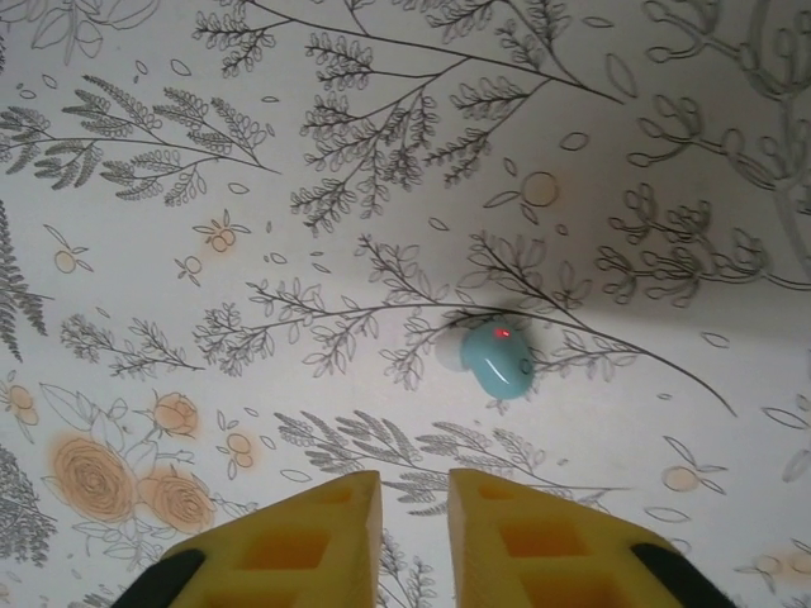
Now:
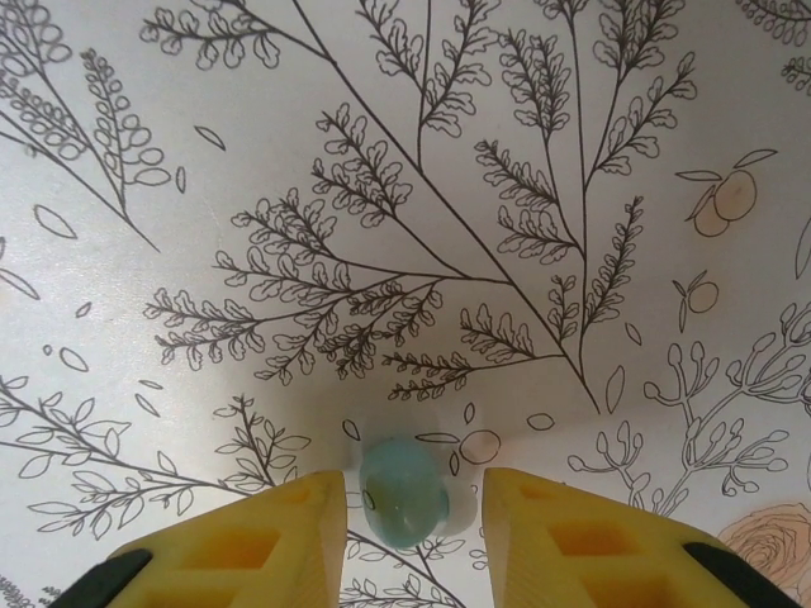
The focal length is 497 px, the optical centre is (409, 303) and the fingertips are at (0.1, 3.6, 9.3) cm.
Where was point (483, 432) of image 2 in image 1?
[533, 176]
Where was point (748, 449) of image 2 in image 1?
out of view
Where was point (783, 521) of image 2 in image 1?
out of view
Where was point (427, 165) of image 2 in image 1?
[370, 29]
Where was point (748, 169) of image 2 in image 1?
out of view
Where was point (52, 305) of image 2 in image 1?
[256, 232]
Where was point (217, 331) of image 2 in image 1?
[328, 201]
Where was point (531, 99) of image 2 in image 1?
out of view
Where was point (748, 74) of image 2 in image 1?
out of view
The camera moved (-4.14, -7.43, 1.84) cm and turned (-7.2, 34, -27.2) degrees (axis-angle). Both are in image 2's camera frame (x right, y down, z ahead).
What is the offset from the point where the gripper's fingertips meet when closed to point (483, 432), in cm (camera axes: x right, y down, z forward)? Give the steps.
Same point in image 1: (533, 176)
Lens distortion: small
Corrected for the turn = (533, 176) rotated by (7.2, -34, 27.2) degrees = (302, 111)
Parallax in y = 111 - 432 = -321 px
Pixels from centre = 111 - 303 = -192 px
Depth = (focal length * move down - pixels from centre * move ahead) / parallax = (497 * (-7.43) - (-192) * 1.84) / (-321) = (-3692.71 - (-353.28)) / (-321) = -3339.43 / (-321) = 10.4 cm
Right of the camera = (x - centre x) * depth / focal length = (483 - 409) * 10.4 / 497 = 1.5 cm
Down from the camera = (y - centre y) * depth / focal length = (432 - 303) * 10.4 / 497 = 2.7 cm
Offset = (right, down, depth) - fingertips = (1.5, 2.7, 10.4) - (0.1, 3.6, 9.3) = (1.4, -0.9, 1.1) cm
Would closing now pinch that exact spot? maybe
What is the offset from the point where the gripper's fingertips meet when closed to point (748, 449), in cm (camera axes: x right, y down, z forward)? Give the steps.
Same point in image 1: out of view, so can't triangulate
Depth by eye ~ 11.9 cm
Right of the camera = (x - centre x) * depth / focal length = (748 - 409) * 11.9 / 497 = 8.1 cm
Down from the camera = (y - centre y) * depth / focal length = (449 - 303) * 11.9 / 497 = 3.5 cm
Offset = (right, down, depth) - fingertips = (8.1, 3.5, 11.9) - (0.1, 3.6, 9.3) = (8.0, -0.1, 2.6) cm
Would closing now pinch that exact spot? no
